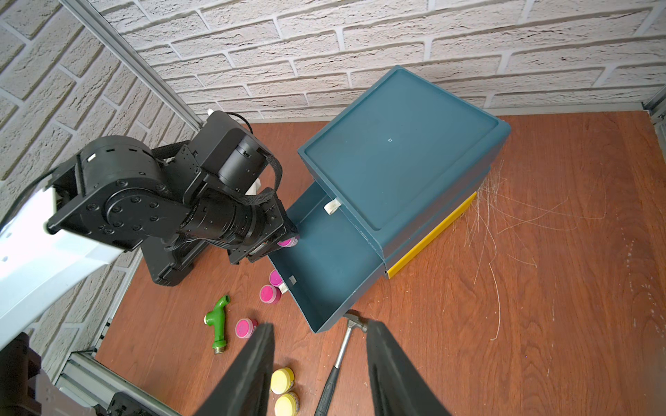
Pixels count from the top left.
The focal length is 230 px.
Along the gripper's pointing direction, would the hammer lie beyond a 0.48 metres advance?
=> Nope
Should the hand be moved left or right to match up with the hammer?
=> Looks like right.
